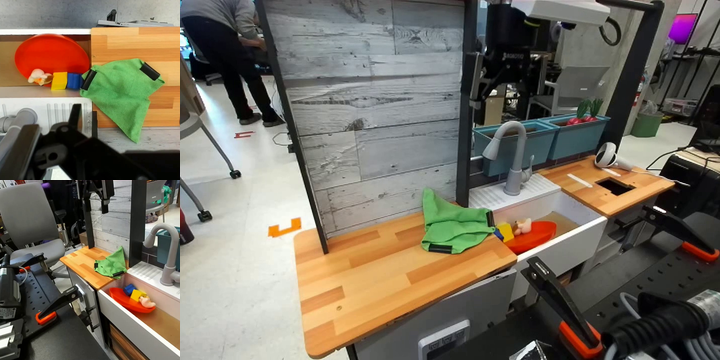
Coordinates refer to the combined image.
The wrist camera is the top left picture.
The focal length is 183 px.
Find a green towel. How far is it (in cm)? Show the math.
Position in the image: (123, 92)
Opposite edges: (105, 114), (148, 65)
Apparent size = √((148 - 105)² + (114 - 65)²) = 65 px
Actual size ≈ 16.2 cm
Distance = focal length · actual size / apparent size = 183 · 16.2 / 65 = 45.6 cm
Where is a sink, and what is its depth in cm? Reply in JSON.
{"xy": [16, 31], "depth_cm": 47.7}
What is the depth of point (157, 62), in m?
0.463
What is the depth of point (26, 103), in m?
0.470
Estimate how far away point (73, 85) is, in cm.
51.9
